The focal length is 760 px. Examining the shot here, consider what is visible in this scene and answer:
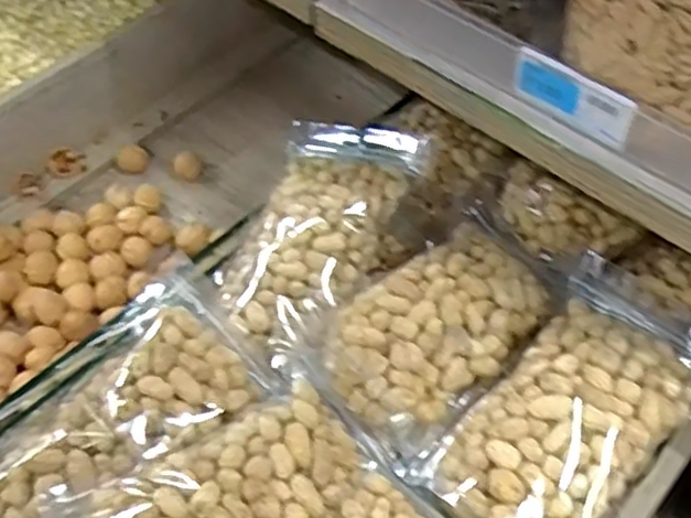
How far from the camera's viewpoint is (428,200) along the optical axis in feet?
2.274

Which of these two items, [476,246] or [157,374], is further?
[476,246]

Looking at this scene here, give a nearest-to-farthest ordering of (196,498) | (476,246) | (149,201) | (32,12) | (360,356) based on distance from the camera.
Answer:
(196,498), (360,356), (476,246), (149,201), (32,12)

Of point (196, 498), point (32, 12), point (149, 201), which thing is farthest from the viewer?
point (32, 12)

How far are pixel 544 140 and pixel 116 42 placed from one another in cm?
51.4

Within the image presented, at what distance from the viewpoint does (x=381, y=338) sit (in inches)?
20.45

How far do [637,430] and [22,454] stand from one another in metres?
0.402

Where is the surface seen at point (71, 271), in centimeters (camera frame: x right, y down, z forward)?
(-27.2, 1.3, 76.1)

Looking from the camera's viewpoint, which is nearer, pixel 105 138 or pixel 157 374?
pixel 157 374

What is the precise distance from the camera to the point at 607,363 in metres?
0.502

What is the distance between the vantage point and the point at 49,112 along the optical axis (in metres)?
0.792

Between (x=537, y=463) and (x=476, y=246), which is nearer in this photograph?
(x=537, y=463)

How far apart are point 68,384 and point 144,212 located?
277mm

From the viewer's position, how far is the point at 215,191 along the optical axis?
83.8 centimetres

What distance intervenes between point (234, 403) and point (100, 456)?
0.311ft

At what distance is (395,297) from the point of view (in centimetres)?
54.9

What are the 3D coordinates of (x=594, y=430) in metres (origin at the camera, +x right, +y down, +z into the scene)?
(0.155, 0.107, 0.472)

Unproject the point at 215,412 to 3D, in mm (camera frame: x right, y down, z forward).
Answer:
(-91, 108, 535)

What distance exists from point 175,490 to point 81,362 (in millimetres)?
165

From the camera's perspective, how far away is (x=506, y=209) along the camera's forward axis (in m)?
0.639

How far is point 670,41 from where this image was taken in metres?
0.386

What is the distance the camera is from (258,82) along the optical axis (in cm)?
89.4

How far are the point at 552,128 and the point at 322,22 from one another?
19.8cm
